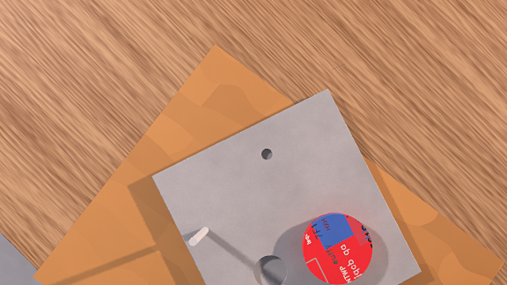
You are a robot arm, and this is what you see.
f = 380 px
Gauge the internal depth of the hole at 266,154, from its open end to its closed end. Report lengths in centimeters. 0.4 centimetres
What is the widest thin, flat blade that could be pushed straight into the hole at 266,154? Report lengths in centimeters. 0.9 centimetres
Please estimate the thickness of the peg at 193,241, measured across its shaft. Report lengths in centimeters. 0.5 centimetres
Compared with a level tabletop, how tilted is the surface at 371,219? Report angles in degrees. 0 degrees
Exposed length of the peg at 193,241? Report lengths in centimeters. 4.9 centimetres
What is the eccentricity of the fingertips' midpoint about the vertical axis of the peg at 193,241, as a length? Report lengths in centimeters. 5.2 centimetres
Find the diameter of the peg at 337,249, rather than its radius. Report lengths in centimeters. 5.4 centimetres
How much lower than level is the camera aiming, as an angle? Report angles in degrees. 85 degrees
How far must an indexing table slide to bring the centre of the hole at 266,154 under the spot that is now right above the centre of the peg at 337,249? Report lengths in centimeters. 9.2 centimetres
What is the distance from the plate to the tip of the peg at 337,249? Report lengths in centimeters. 1.3 centimetres
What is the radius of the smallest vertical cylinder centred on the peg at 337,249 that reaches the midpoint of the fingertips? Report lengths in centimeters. 5.4 centimetres
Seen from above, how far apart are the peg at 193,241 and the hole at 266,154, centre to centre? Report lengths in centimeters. 7.8 centimetres
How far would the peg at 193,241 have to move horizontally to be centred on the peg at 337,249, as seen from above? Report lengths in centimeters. 10.5 centimetres
